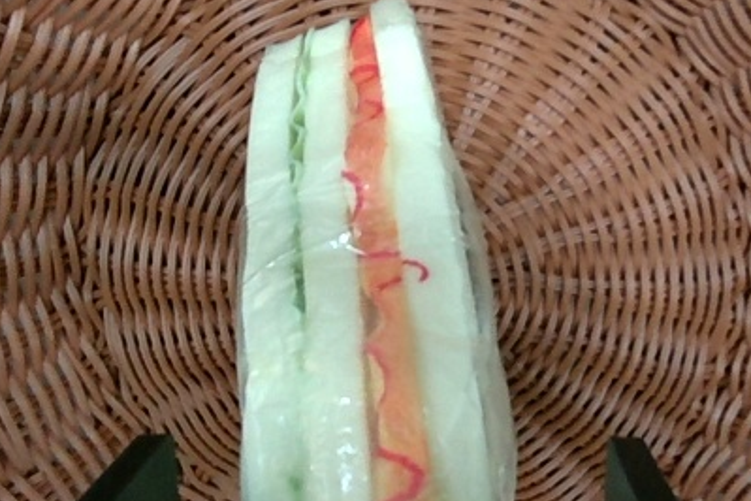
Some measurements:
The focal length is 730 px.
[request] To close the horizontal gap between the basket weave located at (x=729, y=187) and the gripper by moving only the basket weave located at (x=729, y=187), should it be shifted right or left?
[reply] left
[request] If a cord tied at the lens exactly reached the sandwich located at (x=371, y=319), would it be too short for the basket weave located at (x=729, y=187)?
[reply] yes
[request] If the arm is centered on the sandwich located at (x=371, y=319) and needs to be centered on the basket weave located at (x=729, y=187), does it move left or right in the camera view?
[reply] right
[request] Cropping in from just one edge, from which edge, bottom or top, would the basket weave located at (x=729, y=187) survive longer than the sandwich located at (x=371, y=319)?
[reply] bottom
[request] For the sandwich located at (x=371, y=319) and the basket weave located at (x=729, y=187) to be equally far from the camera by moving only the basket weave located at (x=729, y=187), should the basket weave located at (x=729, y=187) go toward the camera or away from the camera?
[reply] toward the camera
